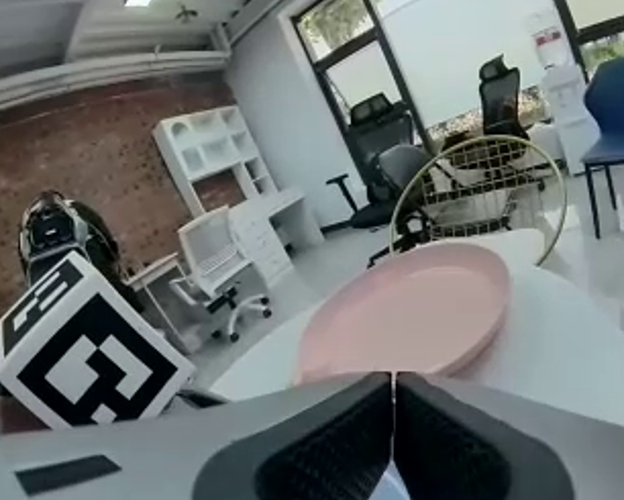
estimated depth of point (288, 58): 307cm
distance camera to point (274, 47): 311cm
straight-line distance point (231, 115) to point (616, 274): 372cm
